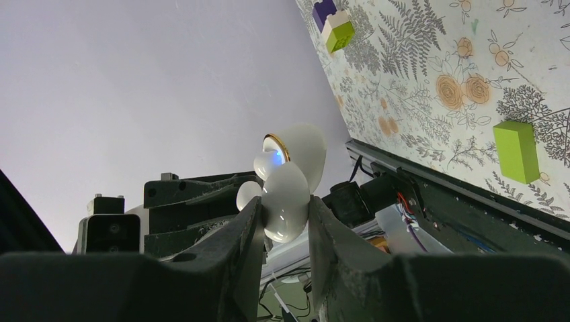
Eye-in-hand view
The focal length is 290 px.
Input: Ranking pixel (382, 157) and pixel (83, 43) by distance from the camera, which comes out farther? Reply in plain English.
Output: Of pixel (382, 157) and pixel (83, 43), the more remote from the camera is pixel (83, 43).
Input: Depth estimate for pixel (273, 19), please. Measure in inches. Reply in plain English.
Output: From the lens, pixel (273, 19) is about 31.0 inches away.
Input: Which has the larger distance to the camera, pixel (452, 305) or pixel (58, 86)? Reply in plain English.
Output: Of pixel (452, 305) and pixel (58, 86), the one farther from the camera is pixel (58, 86).
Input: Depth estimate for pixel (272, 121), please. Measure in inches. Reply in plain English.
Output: Pixel (272, 121) sits 33.4 inches from the camera.
